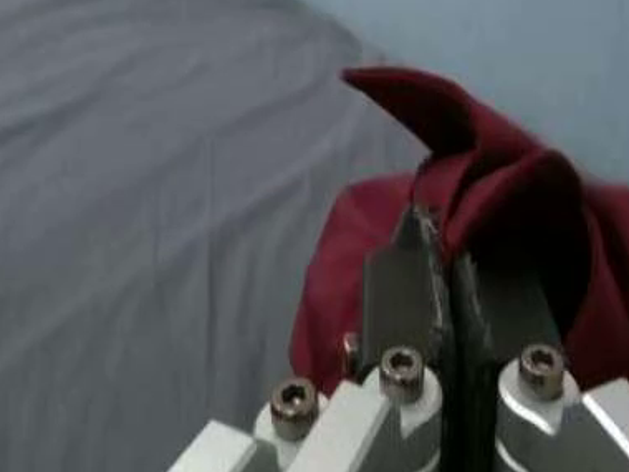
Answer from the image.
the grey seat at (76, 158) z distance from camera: 55.1 cm.
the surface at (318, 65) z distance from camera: 69.8 cm.
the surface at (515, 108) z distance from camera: 59.8 cm.
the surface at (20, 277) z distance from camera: 44.9 cm.
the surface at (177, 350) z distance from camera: 37.3 cm.
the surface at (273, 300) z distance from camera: 39.1 cm.
